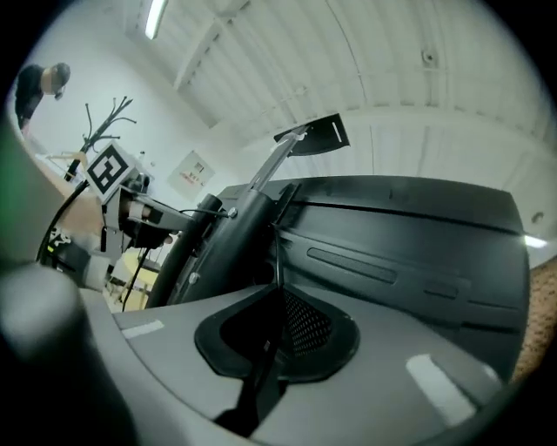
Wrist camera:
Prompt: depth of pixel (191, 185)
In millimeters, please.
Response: 1631

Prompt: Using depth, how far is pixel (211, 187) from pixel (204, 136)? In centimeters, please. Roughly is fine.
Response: 82

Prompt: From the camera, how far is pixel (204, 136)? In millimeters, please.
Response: 1657

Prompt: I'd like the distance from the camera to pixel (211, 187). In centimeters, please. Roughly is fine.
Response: 187

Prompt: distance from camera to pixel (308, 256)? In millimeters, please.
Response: 129

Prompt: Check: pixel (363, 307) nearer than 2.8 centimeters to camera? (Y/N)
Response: N

